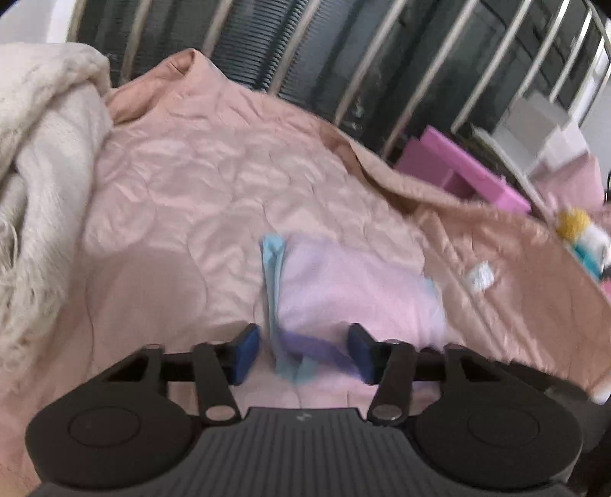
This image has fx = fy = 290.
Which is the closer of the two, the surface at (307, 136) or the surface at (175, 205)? The surface at (175, 205).
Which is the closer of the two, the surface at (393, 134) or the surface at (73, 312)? The surface at (73, 312).
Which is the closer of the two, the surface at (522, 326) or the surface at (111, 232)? The surface at (111, 232).
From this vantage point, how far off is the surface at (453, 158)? About 17.9 in.
